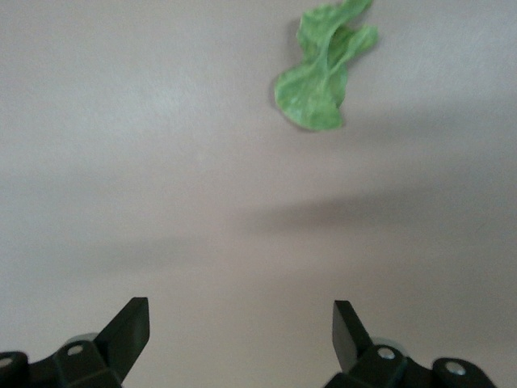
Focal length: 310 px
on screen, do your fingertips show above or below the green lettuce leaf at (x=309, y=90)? below
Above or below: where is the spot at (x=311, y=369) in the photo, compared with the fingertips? below
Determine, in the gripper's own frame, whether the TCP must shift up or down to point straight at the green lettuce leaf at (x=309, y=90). up
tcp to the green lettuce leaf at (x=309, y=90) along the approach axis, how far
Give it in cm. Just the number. 14.6
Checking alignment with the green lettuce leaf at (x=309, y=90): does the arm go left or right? right
